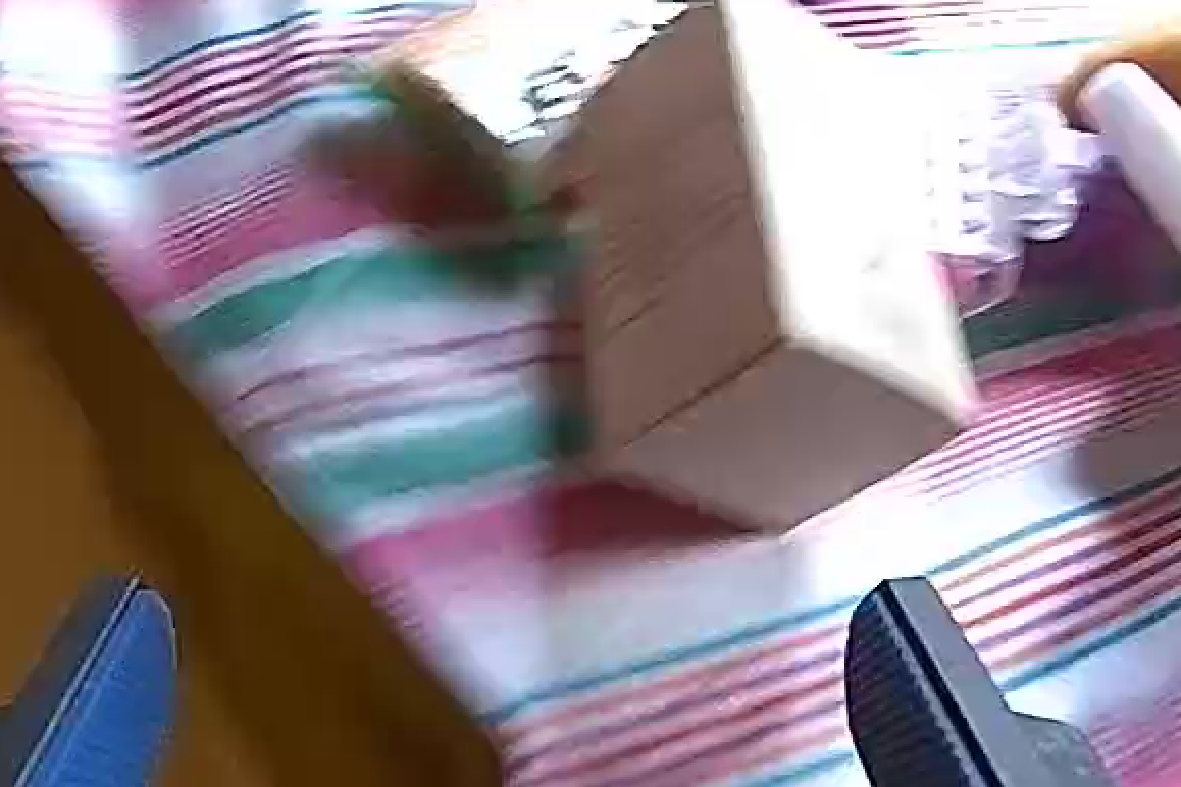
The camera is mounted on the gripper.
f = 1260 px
Prompt: Compared with the left side of the image, does the right side show less or more of the white tube located at <1163, 153>?
Response: More.

Prompt: To centre the white tube located at <1163, 153> in a zoomed-in view, which direction should the view window pan, left or right?
Response: Right.

